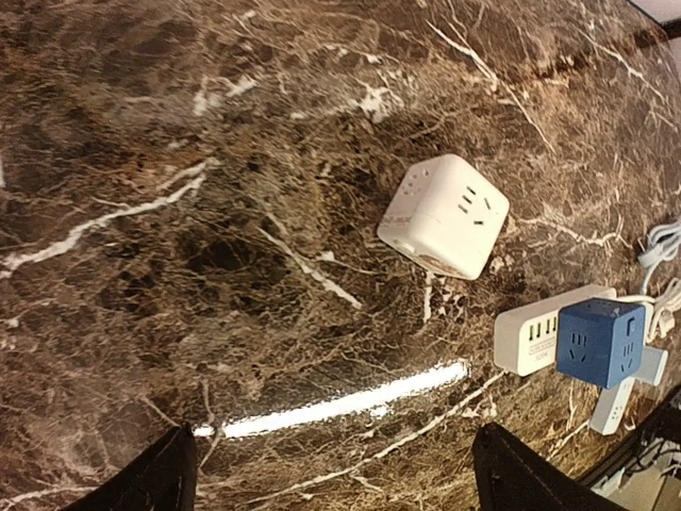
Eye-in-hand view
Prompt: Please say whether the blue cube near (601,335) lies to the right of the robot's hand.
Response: Yes

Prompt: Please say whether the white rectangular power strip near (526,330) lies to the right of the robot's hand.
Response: Yes

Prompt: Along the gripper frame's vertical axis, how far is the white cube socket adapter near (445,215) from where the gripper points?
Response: The TCP, moving up or down in the tool frame to center on the white cube socket adapter near (445,215), needs to go 1.1 inches up.

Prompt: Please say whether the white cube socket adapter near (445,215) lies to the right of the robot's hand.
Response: Yes

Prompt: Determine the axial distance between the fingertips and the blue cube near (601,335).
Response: The blue cube near (601,335) is 4.6 inches ahead.

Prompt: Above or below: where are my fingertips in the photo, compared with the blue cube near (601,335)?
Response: In the photo, the fingertips are below the blue cube near (601,335).

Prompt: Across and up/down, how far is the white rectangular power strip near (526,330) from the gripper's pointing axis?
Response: It's 5.9 inches to the right and 2.7 inches down in the gripper's frame.

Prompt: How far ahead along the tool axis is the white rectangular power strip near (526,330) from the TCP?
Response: Roughly 5.9 inches ahead of the tips.

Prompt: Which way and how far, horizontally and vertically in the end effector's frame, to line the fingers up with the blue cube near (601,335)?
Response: Aligning the claw with the blue cube near (601,335) in the gripper frame takes 8.0 inches to the right and 2.3 inches down.

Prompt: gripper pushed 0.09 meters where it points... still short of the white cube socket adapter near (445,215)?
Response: Yes

